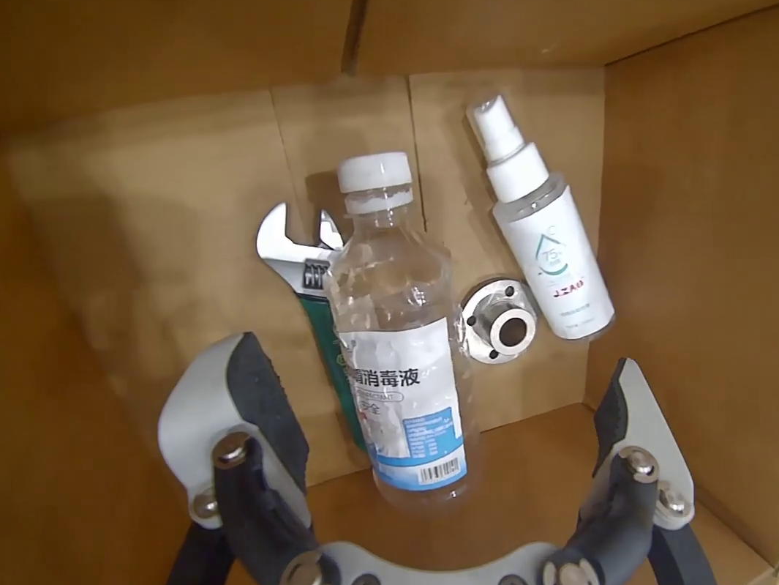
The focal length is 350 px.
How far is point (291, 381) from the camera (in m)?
0.202
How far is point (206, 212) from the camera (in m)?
0.162
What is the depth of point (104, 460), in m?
0.155
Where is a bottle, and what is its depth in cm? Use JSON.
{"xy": [535, 211], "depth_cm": 17.3}
